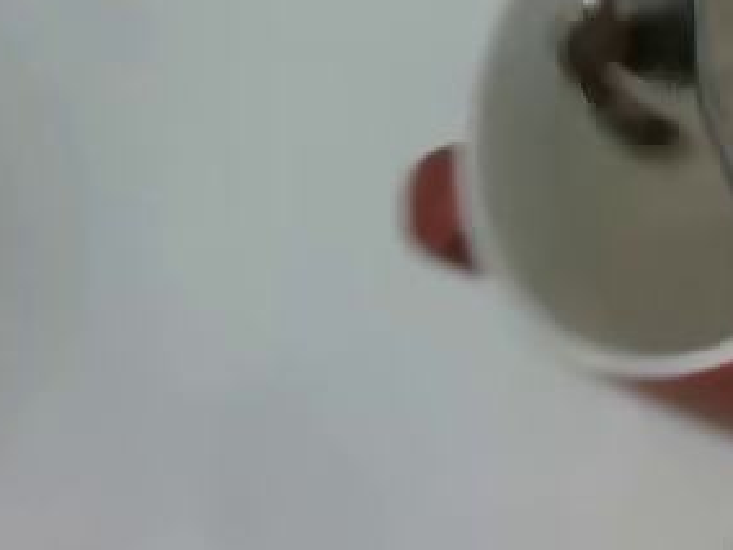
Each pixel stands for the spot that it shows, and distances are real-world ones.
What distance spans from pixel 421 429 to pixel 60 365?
152 millimetres

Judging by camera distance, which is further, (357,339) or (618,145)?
(357,339)

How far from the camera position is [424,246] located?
0.269 meters

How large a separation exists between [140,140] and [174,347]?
0.067 m

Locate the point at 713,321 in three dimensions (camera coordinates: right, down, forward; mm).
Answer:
(46, 6, 212)

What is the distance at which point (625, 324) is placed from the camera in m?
0.217

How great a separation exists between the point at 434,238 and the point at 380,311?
0.345ft

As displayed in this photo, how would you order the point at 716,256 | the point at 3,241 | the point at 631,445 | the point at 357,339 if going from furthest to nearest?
1. the point at 3,241
2. the point at 357,339
3. the point at 631,445
4. the point at 716,256

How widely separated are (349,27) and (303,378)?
0.090 metres

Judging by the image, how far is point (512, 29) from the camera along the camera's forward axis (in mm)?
234

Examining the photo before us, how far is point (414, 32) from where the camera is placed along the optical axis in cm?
37.9

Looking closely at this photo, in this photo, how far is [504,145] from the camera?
23.5cm

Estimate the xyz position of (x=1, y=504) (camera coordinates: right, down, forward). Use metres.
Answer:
(-0.111, 0.070, 0.476)

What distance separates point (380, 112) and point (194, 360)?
88 millimetres

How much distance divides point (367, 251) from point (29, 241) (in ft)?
0.512

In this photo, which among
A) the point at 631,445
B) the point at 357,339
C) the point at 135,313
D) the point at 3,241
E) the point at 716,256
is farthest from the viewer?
the point at 3,241

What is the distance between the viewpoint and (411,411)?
0.358 meters

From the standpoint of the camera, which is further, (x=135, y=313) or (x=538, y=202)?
(x=135, y=313)

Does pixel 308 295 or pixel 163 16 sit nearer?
pixel 308 295

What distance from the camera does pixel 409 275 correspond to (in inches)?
14.40

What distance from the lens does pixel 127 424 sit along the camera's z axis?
436 mm

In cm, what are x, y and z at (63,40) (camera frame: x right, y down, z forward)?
(-9.8, -7.6, 49.9)

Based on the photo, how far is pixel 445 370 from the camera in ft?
1.157
